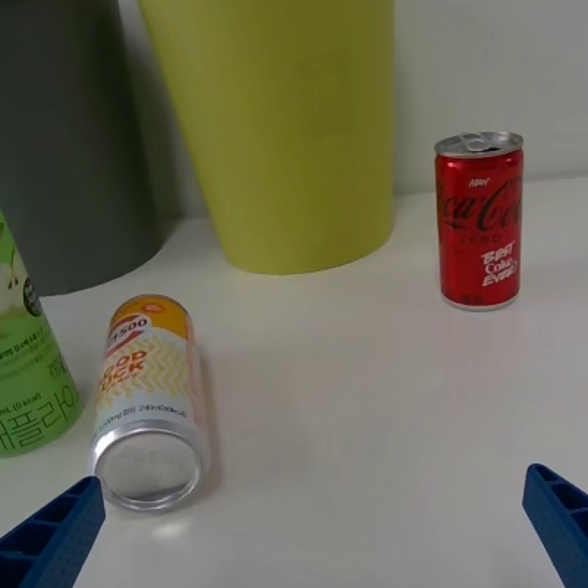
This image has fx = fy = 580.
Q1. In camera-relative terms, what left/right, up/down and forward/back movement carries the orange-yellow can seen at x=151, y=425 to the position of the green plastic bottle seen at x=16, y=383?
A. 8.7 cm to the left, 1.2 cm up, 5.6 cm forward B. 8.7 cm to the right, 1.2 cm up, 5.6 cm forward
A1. A

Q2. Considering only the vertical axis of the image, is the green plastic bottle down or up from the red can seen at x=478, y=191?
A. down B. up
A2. A

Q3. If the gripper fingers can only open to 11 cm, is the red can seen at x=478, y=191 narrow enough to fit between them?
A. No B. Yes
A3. B

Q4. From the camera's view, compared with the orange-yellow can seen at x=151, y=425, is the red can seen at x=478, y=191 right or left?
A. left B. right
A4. B

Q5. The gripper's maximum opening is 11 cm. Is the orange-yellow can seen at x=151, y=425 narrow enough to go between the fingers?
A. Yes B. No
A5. A

